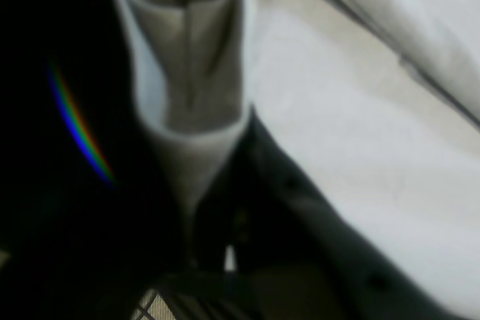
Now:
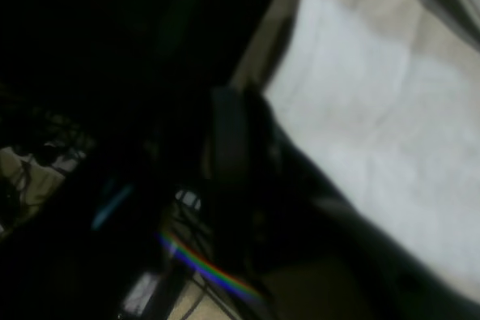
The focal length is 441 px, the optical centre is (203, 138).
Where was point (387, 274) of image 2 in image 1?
on the gripper
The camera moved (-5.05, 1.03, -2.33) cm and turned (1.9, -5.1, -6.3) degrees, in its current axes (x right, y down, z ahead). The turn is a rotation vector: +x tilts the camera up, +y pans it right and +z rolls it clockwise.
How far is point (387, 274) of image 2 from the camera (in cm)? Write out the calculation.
In image 1: it moves with the camera, so can't triangulate
Depth ≈ 6.3 cm
